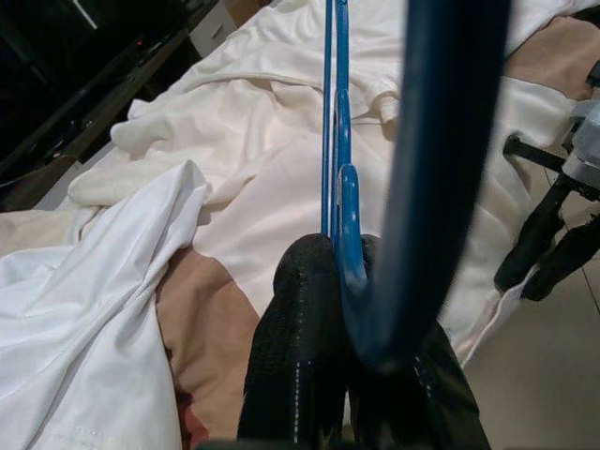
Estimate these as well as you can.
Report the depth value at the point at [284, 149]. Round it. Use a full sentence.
The point at [284, 149] has a depth from the camera of 12 inches.

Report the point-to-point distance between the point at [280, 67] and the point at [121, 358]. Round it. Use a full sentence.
The vector from the point at [280, 67] to the point at [121, 358] has a length of 14 inches.

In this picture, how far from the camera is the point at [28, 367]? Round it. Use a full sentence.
The camera is separated from the point at [28, 367] by 8 inches.

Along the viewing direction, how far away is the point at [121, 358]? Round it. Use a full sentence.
The estimated depth of the point at [121, 358] from the camera is 8 inches.

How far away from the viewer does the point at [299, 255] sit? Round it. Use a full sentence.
From the lens, the point at [299, 255] is about 3 inches away.

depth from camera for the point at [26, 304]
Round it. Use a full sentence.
The camera sees the point at [26, 304] at a depth of 10 inches.

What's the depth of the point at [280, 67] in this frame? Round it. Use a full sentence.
The depth of the point at [280, 67] is 18 inches.

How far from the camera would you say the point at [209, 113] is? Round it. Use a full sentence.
The estimated depth of the point at [209, 113] from the camera is 19 inches.

